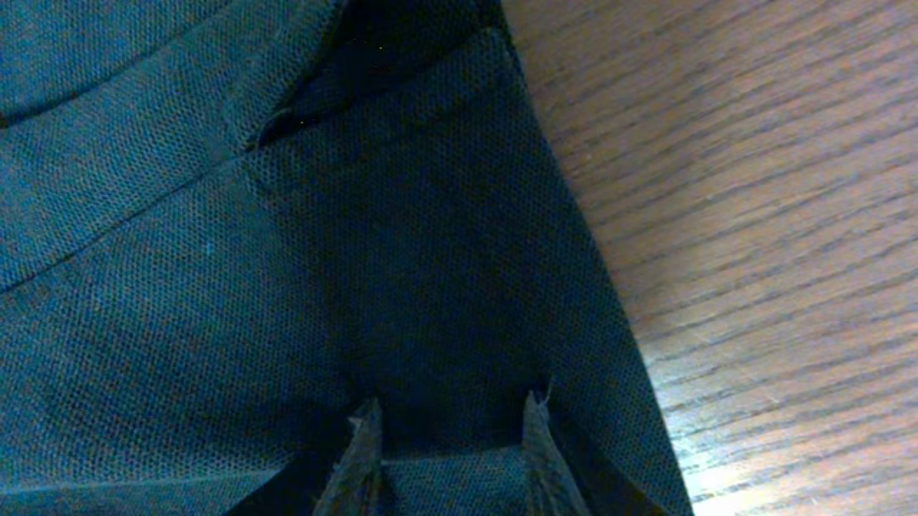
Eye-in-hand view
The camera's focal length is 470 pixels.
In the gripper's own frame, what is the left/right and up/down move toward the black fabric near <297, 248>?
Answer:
0.030 meters to the left / 0.036 meters up.
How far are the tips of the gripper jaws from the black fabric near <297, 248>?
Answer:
~0.047 meters.
